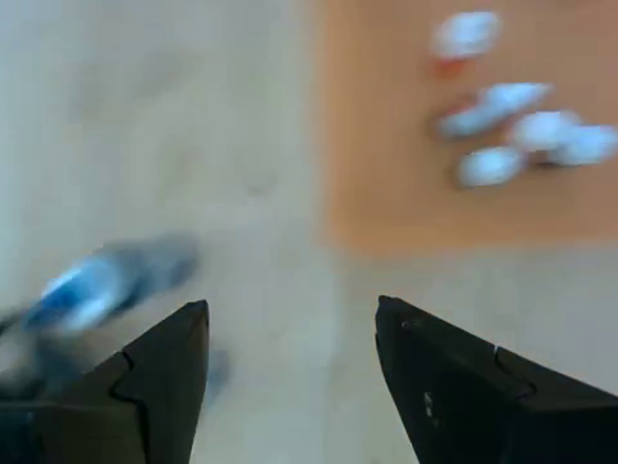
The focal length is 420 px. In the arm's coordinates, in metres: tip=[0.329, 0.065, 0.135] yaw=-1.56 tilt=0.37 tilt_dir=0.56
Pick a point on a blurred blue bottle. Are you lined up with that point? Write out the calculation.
Blurred blue bottle: at (93, 286)
Where the gripper would land: (316, 259)
Offset right in the image: about -0.101 m
Offset up in the image: about -0.008 m
Image right, in the arm's axes = (cos(yaw), sin(yaw)) = (cos(-1.56), sin(-1.56)) = (0.011, -1.000)
Image up, in the arm's axes = (-sin(yaw), cos(yaw)) = (1.000, 0.011)
Move = offset right * image right + offset up * image up = -0.101 * (0.011, -1.000) + (-0.008) * (1.000, 0.011) = (-0.009, 0.101) m
New position = tip + move = (0.329, 0.065) + (-0.009, 0.101) = (0.320, 0.166) m
Distance to move = sqrt((-0.009)^2 + 0.101^2) = 0.101 m
Lined up (within 0.02 m)? 0.101 >= 0.02, so no
